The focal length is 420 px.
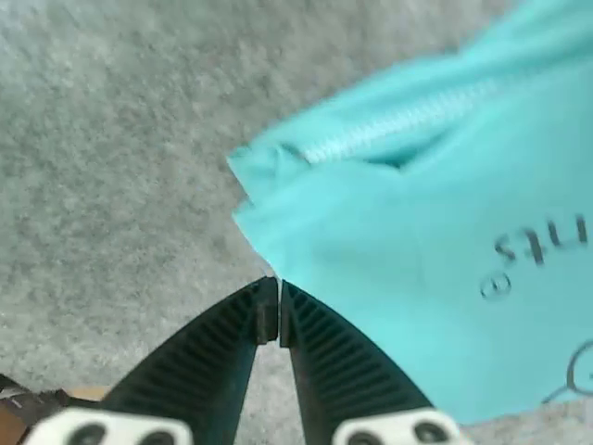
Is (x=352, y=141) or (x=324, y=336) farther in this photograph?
(x=352, y=141)

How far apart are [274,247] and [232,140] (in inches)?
1.74

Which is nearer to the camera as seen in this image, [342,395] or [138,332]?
[342,395]

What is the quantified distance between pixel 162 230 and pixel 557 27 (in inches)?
6.09

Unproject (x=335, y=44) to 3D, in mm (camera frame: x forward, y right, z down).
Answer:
(131, 10, -56)

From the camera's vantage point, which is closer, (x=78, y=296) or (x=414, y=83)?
(x=414, y=83)

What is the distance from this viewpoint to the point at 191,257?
0.179 m

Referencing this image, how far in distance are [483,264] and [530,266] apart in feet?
0.070

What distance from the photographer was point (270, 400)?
0.227 meters

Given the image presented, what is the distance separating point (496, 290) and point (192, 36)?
0.145 meters

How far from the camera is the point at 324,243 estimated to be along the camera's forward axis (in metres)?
0.160

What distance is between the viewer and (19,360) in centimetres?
21.8

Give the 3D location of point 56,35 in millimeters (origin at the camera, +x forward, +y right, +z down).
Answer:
(134, -80, -60)

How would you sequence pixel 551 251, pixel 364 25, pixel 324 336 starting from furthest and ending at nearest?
pixel 551 251 > pixel 364 25 > pixel 324 336

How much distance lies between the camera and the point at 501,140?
0.467 feet

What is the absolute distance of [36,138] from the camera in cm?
15.2

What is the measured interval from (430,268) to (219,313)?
8.9cm

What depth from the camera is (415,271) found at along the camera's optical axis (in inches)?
6.49

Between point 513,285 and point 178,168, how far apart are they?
13.9 centimetres

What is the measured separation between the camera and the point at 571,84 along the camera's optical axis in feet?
0.434

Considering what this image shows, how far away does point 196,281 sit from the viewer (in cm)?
18.6

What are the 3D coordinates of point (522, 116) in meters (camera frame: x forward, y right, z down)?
(0.138, 0.071, -0.035)

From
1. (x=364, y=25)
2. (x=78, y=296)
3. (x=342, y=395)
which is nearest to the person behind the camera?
(x=342, y=395)
